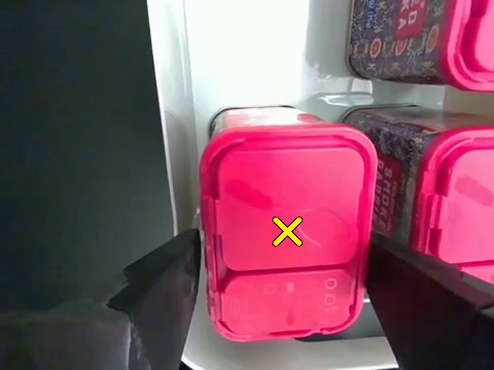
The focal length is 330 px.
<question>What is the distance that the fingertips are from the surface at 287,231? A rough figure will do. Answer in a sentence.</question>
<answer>The surface at 287,231 sits 2cm from the gripper's fingertips.</answer>
